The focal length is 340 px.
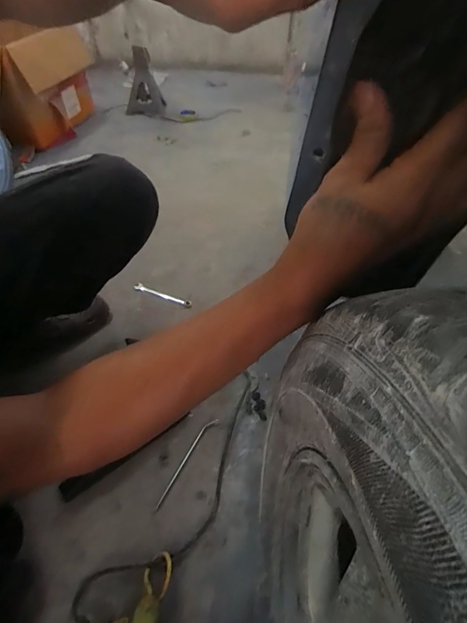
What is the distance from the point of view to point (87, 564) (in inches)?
18.86

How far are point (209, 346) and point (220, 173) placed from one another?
3.708 ft

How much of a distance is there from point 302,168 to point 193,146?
4.090ft

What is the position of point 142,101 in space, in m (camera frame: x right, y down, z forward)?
(-0.421, -0.971, 1.563)

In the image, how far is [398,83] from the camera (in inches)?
7.76

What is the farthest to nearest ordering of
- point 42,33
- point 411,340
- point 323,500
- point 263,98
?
point 263,98
point 42,33
point 323,500
point 411,340

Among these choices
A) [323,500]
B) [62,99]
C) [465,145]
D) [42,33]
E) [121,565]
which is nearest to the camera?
[465,145]

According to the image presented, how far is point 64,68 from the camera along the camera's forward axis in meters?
1.174

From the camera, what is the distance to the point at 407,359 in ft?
0.393

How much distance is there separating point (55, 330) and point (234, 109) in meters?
1.363

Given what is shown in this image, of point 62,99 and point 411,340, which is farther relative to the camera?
point 62,99

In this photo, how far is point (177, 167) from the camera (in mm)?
1259

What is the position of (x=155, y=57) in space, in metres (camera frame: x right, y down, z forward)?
(-0.430, -1.399, 1.857)

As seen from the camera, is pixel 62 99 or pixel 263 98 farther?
pixel 263 98

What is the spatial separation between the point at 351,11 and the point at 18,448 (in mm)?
326

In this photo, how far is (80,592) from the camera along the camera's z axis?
0.444m

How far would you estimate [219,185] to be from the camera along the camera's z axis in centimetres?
120.4

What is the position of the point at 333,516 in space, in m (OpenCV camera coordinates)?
(0.073, 0.150, 0.246)

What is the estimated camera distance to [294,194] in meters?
0.292

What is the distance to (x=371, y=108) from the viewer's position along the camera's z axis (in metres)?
0.205

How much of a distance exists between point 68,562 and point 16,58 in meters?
1.390

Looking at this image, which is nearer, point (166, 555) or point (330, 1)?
point (166, 555)

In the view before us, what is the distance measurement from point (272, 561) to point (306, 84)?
69.18 inches
